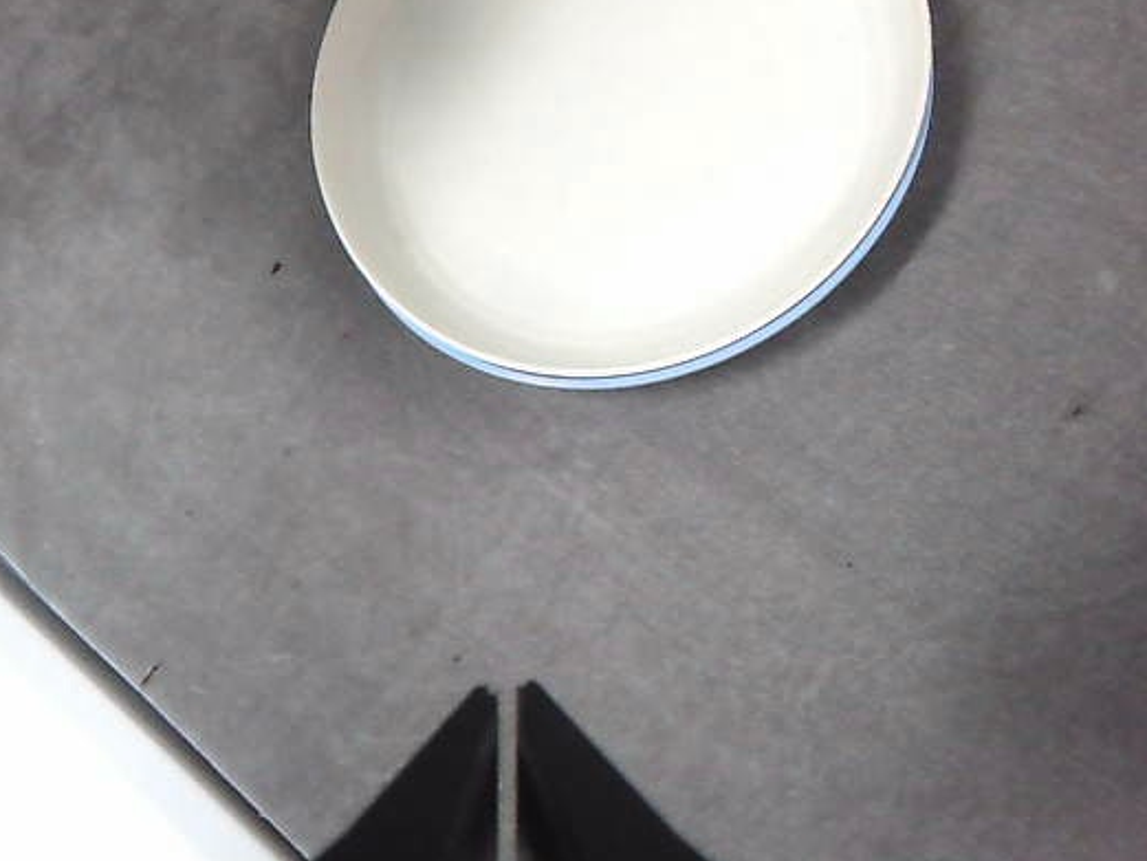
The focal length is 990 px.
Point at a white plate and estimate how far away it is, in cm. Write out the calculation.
Pixel: (604, 164)
Opposite edges: (318, 169), (912, 169)
Size in pixels = 912 - 318 = 594 px
Physical size ≈ 19.5 cm
Depth = focal length · physical size / size in pixels = 990 · 19.5 / 594 = 32.5 cm
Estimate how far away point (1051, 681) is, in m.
0.279
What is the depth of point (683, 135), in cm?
34.3
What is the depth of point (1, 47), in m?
0.453
